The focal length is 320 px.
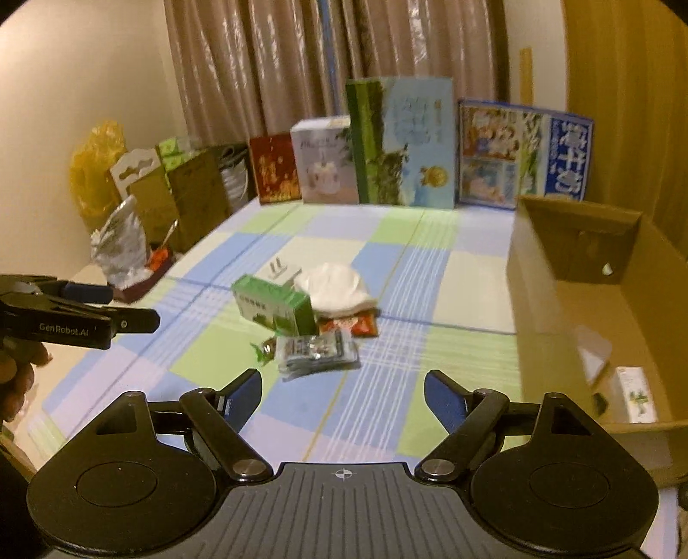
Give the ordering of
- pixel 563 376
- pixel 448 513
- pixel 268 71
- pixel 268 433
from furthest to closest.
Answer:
1. pixel 268 71
2. pixel 268 433
3. pixel 563 376
4. pixel 448 513

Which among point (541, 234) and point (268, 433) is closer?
point (268, 433)

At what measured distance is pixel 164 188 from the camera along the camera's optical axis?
42.34 inches

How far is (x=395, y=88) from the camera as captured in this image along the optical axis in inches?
19.14

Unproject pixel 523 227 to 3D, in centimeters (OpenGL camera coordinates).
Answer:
(20.5, 7.9, -31.9)

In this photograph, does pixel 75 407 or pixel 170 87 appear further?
pixel 170 87

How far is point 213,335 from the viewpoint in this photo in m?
0.411

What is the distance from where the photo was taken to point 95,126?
46.23 inches

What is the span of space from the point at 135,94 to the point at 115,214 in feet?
3.455

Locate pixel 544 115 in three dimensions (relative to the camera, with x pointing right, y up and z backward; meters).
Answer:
(0.373, 0.336, -0.440)

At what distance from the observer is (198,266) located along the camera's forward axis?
562 millimetres

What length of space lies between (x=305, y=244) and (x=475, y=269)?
0.959 ft

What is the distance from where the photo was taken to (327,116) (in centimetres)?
138.5

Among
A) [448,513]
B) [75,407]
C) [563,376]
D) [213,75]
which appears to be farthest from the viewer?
[213,75]

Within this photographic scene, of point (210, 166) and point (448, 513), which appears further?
point (210, 166)

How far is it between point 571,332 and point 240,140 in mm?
1869

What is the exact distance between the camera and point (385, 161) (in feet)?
1.943

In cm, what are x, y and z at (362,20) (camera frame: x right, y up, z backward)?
(9.1, 124.6, -105.5)

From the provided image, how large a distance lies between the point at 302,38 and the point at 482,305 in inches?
58.92

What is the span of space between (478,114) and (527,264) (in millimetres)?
376

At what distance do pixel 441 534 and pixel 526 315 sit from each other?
31.5 centimetres

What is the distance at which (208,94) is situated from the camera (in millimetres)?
1516

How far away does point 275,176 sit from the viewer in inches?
27.30
